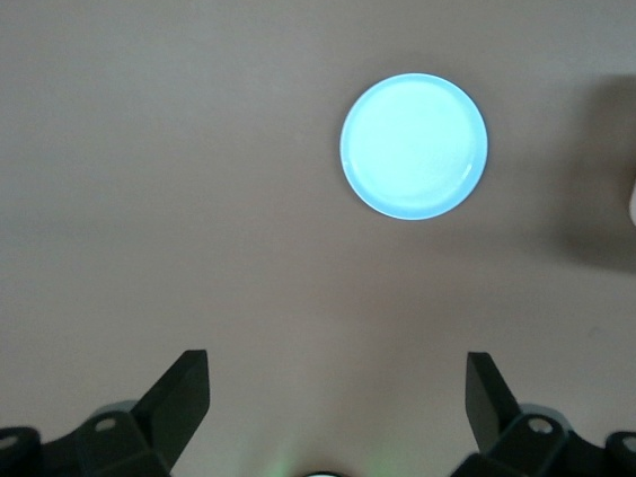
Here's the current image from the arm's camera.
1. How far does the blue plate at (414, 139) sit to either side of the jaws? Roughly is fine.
Roughly 7 cm right.
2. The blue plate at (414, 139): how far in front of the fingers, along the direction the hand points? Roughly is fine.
41 cm.
